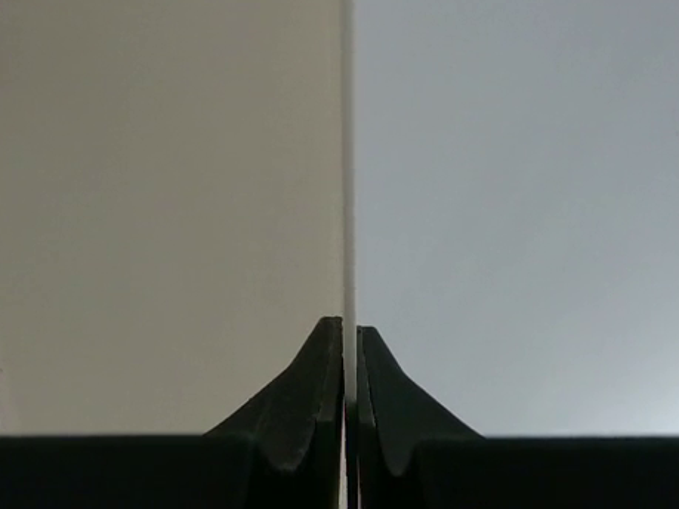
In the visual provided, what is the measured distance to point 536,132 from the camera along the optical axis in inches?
22.62

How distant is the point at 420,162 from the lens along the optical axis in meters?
0.58

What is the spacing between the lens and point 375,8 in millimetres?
509

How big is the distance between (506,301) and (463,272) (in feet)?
0.21

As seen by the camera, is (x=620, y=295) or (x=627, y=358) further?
(x=627, y=358)

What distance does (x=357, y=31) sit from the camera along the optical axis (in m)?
0.51

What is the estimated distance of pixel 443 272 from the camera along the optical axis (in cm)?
64.0

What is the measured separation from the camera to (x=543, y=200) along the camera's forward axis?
0.61m

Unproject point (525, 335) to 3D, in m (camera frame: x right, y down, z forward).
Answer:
(0.220, 0.095, 0.683)

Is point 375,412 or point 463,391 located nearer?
point 375,412

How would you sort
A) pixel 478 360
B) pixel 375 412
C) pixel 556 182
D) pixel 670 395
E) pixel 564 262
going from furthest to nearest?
1. pixel 670 395
2. pixel 478 360
3. pixel 564 262
4. pixel 556 182
5. pixel 375 412

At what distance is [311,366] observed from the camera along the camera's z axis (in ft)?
0.35

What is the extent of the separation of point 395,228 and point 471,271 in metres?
0.10

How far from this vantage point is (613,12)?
0.52 m

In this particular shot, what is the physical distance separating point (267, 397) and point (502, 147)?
534 mm

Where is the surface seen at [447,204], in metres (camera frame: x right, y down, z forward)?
(0.113, -0.052, 0.605)

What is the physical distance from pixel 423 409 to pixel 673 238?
66.3cm

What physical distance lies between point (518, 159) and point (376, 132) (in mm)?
150

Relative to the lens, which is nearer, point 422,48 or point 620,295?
point 422,48

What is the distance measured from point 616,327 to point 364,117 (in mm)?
402

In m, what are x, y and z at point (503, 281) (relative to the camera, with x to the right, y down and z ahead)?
(0.185, 0.031, 0.651)

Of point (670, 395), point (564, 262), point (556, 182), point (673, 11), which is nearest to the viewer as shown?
point (673, 11)

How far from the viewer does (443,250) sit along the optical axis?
0.63 meters
